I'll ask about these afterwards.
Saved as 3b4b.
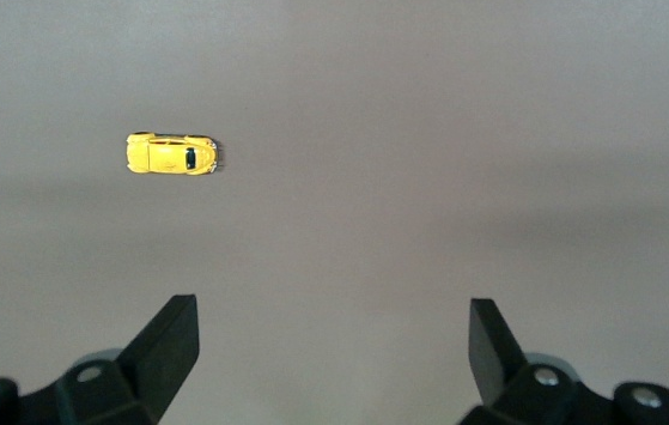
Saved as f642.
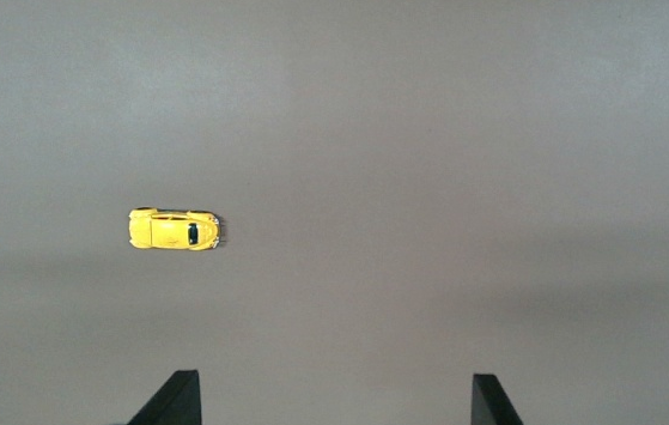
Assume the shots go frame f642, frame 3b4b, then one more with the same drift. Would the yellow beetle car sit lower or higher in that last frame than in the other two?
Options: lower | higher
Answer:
higher
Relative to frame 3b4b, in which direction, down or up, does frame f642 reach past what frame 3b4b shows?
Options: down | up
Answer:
up
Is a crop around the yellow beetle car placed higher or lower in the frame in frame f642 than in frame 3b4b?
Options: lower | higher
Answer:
lower
